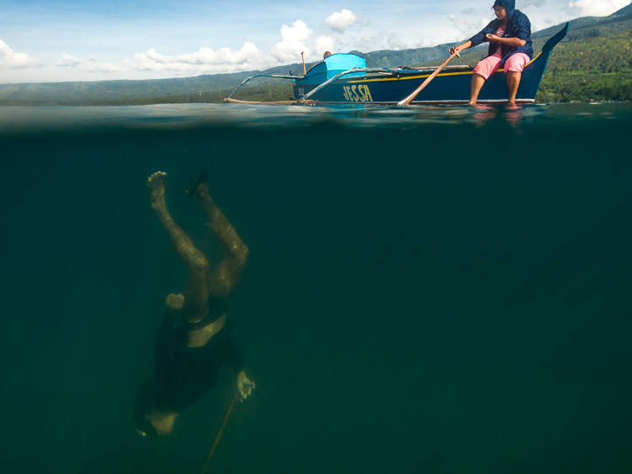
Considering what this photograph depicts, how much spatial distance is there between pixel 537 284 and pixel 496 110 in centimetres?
646

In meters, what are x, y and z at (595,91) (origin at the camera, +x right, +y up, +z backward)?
(24.07, 12.51, -30.29)

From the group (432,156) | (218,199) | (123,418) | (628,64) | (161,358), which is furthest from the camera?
(628,64)

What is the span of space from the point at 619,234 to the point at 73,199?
2057 centimetres

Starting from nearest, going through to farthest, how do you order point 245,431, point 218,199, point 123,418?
1. point 245,431
2. point 123,418
3. point 218,199

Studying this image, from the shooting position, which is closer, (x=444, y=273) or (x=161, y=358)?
(x=161, y=358)

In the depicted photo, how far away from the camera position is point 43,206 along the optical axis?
1290cm

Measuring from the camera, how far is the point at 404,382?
377 inches

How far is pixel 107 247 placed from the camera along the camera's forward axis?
18.6 meters

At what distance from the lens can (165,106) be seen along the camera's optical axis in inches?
498

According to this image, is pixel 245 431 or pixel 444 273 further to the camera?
pixel 444 273

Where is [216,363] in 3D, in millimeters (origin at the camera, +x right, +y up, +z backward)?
(-1769, -2253, -6819)

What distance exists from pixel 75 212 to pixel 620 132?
18179 mm

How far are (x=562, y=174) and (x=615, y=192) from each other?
1.75m

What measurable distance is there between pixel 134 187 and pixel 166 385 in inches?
337

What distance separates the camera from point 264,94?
44534mm

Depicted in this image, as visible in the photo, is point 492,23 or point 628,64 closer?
point 492,23

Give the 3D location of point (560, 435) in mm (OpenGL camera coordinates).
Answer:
(4557, -3684, -6812)

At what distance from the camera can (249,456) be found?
7.72 m

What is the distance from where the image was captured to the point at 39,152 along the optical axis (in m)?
9.66

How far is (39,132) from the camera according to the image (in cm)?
869

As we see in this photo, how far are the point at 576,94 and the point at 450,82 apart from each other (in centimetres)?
2791

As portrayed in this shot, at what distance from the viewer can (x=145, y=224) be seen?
15.3 m
